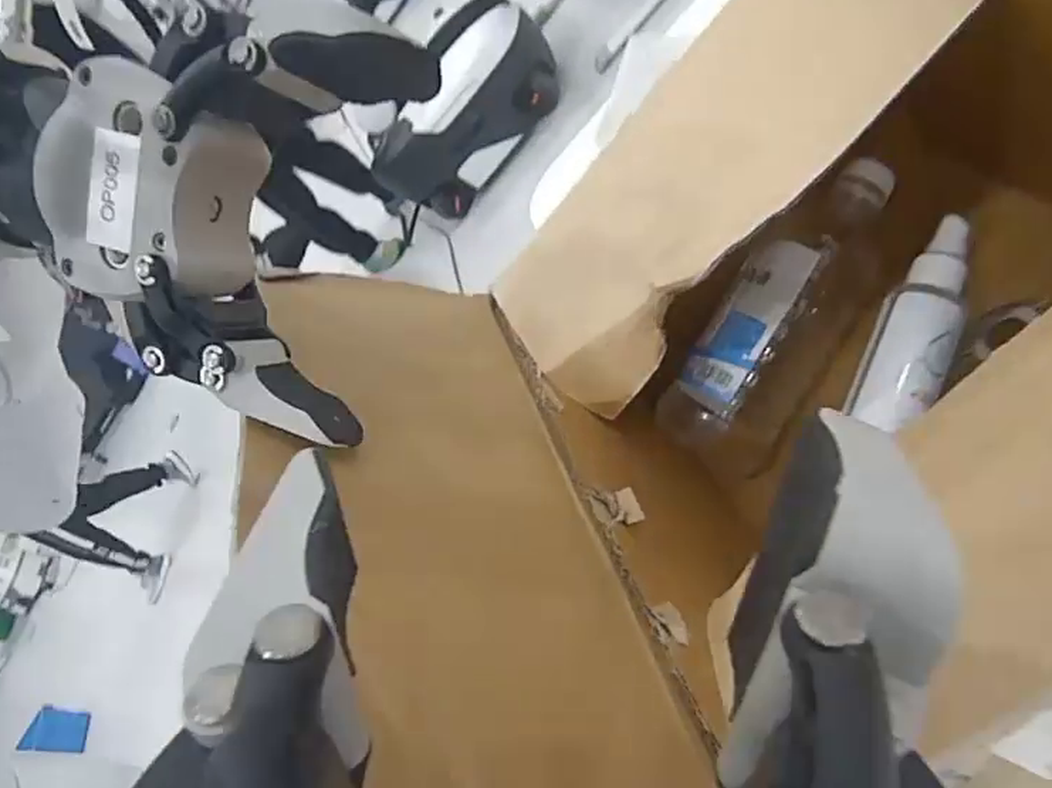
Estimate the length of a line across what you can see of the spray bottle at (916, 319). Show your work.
Actual size ≈ 3.8 cm
Edge pixels: (885, 307), (960, 338)
Size in the image = √((960 − 885)² + (338 − 307)²) = 81 px
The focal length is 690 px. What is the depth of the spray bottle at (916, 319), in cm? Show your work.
Distance = focal length × actual size / size in the image = 690 × 3.8 / 81 = 32.4 cm
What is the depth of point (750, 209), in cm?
27.3
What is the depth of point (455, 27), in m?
2.168
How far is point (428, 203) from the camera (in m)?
2.415
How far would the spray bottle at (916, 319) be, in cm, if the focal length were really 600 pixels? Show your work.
Distance = focal length × actual size / size in the image = 600 × 3.8 / 81 = 28.1 cm
